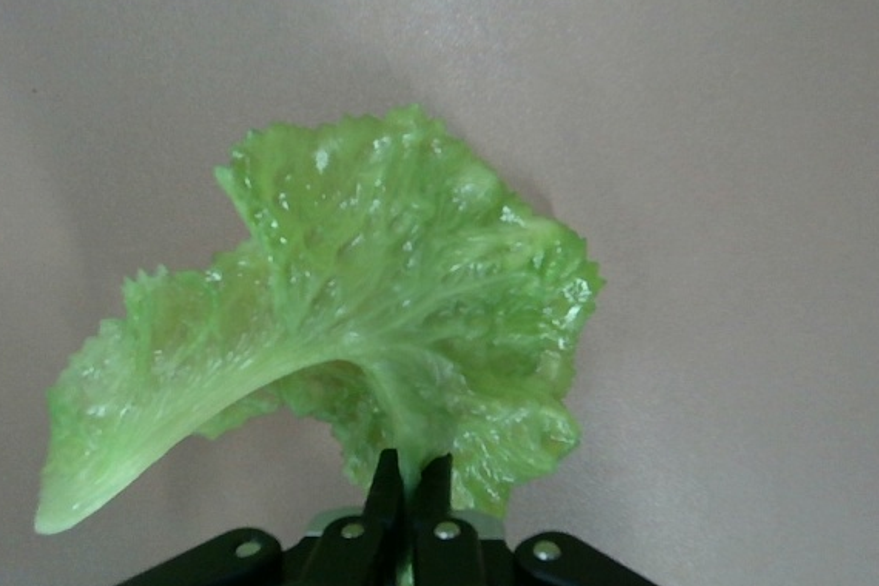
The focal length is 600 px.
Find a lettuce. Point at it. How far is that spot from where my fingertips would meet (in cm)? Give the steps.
Where the fingertips would meet: at (414, 508), depth: about 16.4 cm
Lettuce: at (397, 303), depth: about 14.2 cm
Ahead = object depth - fingertip depth = 14.2 - 16.4 = -2.2 cm
Right of the fingertips: about -0.3 cm
Down from the fingertips: about -5.7 cm
Distance = sqrt(ahead^2 + right^2 + down^2) = sqrt((-2.2)^2 + (-0.3)^2 + (-5.7)^2) = 6.1 cm
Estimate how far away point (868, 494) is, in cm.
21.2
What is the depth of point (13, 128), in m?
0.189
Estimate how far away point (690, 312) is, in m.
0.200
